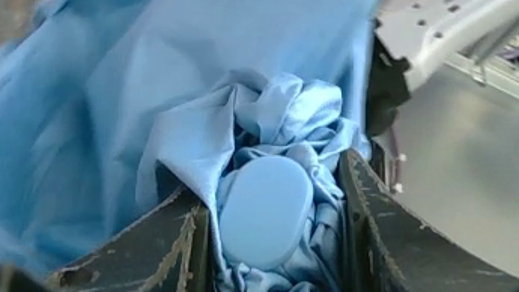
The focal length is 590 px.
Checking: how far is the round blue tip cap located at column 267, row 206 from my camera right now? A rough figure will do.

11 cm

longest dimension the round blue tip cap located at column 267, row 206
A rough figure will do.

2 cm

